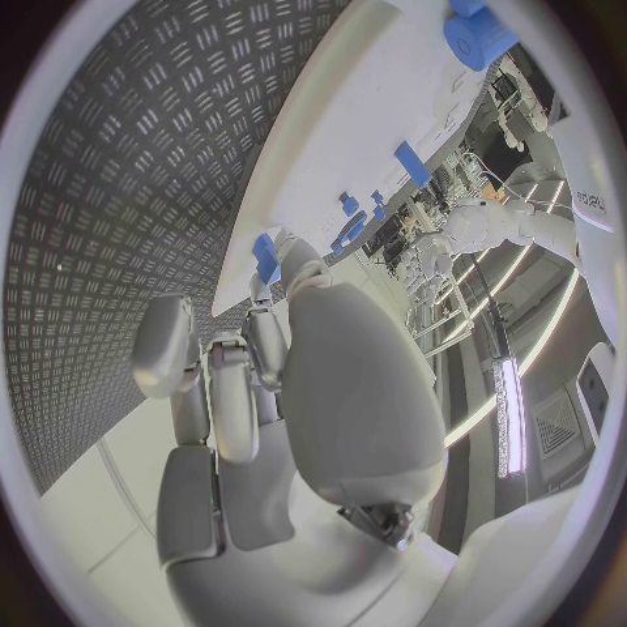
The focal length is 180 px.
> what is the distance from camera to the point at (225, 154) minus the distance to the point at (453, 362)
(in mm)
approx. -2128 mm
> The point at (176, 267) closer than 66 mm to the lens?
no
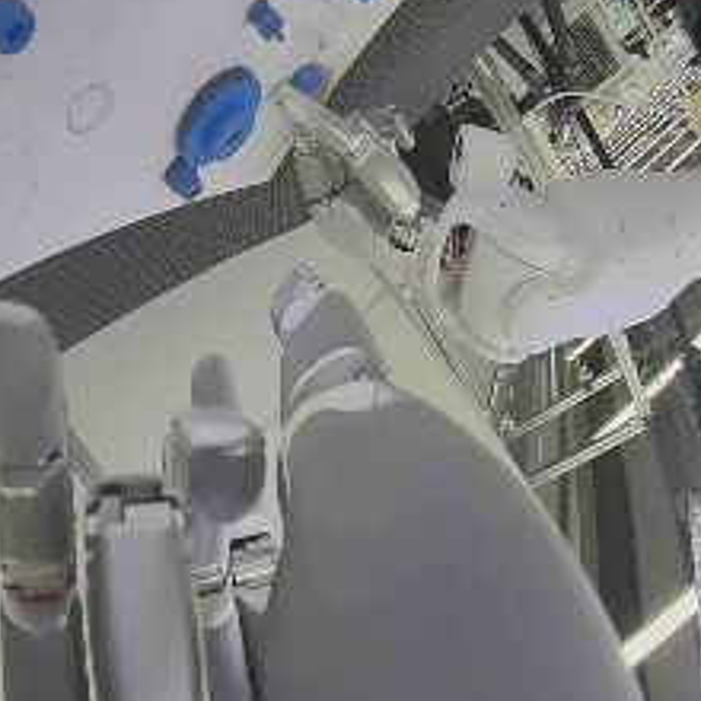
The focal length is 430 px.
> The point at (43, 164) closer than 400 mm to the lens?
yes
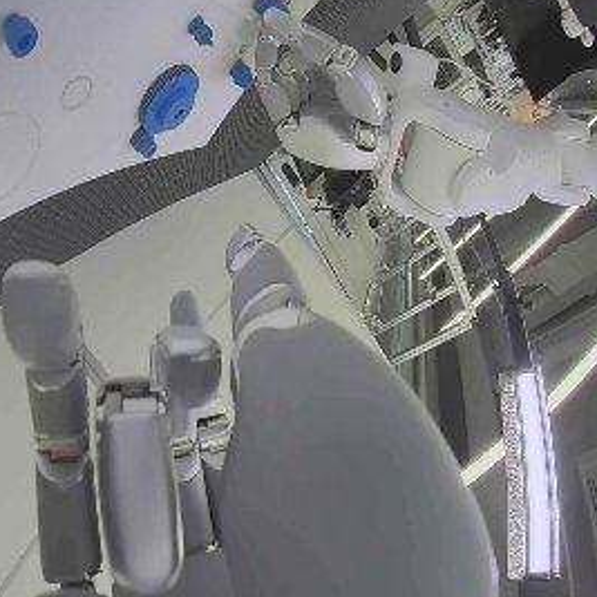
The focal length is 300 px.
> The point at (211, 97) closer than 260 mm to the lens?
no
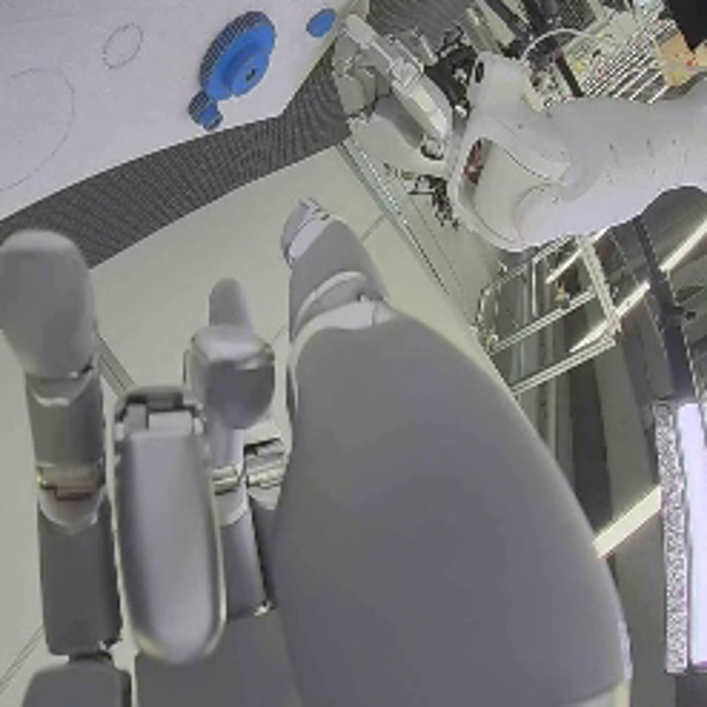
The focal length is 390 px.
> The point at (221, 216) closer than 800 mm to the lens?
no
